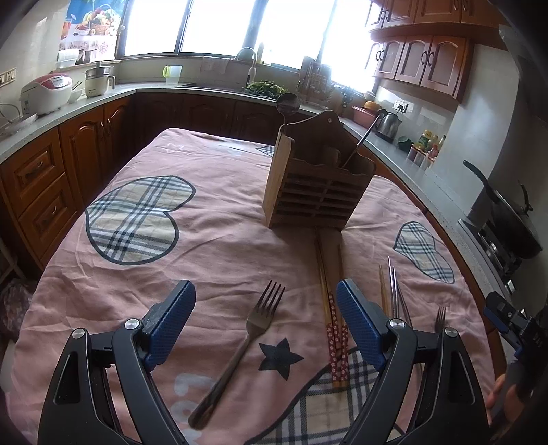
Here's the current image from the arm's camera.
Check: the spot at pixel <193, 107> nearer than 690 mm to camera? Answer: Nope.
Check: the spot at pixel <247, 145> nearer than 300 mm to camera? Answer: Nope.
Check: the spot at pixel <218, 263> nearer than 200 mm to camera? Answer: Nope.
